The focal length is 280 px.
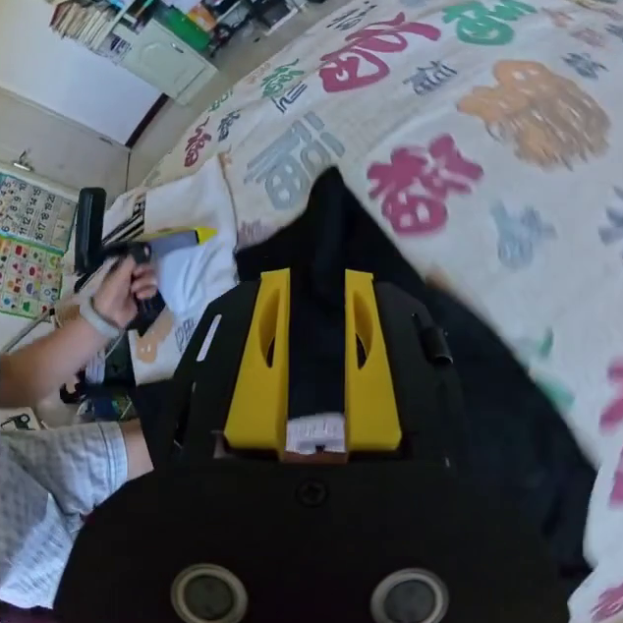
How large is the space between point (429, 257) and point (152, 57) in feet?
7.557

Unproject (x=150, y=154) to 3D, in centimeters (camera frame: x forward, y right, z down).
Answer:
(192.4, -142.5, -133.4)

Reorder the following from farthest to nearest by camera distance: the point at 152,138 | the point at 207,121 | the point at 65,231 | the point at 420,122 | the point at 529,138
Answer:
1. the point at 152,138
2. the point at 65,231
3. the point at 207,121
4. the point at 420,122
5. the point at 529,138

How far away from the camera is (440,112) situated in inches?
10.52

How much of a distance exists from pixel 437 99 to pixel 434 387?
376 millimetres

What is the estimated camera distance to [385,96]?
0.307 m

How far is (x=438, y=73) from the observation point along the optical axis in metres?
0.268

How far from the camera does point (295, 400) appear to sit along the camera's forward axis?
30.6 cm

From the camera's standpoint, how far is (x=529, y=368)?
0.214 m

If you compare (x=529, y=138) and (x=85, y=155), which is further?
(x=85, y=155)

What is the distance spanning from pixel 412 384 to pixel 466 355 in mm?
204

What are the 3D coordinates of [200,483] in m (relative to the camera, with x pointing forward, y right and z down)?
(0.049, -0.023, 0.036)

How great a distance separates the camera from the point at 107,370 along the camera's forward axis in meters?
1.163

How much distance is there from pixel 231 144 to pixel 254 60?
1.578 m

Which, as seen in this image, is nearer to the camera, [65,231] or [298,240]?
[298,240]

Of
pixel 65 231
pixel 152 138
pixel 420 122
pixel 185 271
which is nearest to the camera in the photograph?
pixel 420 122

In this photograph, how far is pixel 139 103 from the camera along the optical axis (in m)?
1.875

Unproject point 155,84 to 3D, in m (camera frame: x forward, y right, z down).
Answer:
(1.425, -1.197, -1.673)

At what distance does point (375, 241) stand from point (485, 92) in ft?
0.824

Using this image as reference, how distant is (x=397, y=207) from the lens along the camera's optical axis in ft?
0.965

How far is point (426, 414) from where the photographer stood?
0.216ft

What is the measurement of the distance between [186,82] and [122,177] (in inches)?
46.24

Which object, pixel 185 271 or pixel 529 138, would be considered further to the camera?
pixel 185 271
